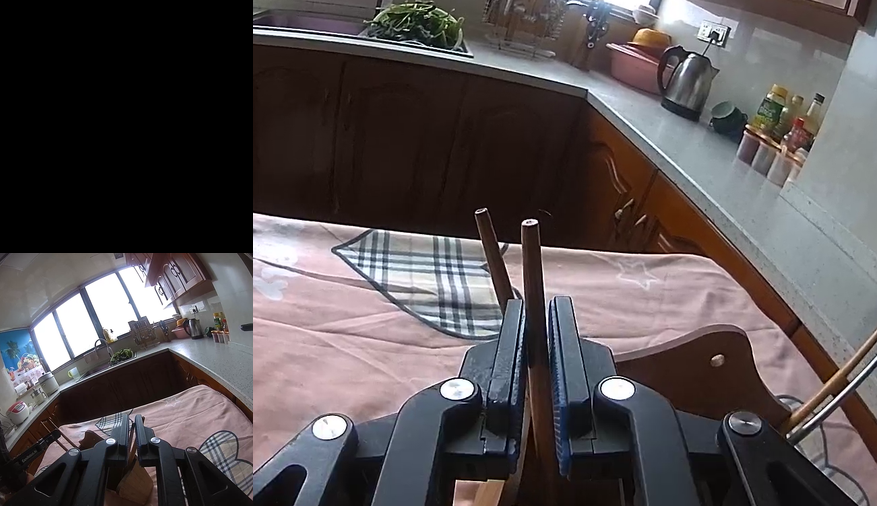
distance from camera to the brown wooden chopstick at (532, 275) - 13 cm
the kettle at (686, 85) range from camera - 127 cm
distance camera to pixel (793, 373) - 43 cm
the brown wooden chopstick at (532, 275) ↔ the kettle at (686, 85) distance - 133 cm
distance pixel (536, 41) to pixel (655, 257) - 115 cm
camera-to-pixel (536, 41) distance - 137 cm
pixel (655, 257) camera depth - 56 cm
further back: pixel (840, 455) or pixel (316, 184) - pixel (316, 184)
